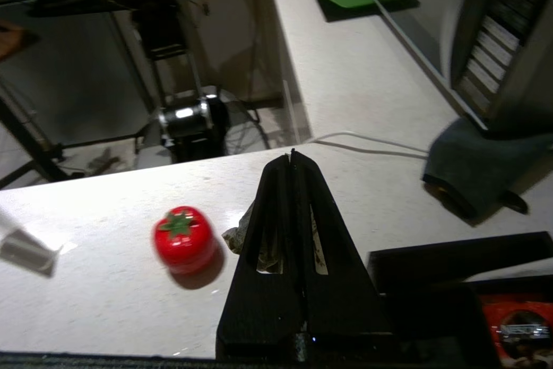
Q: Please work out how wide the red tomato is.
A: 6.8 cm
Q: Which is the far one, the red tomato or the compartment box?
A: the red tomato
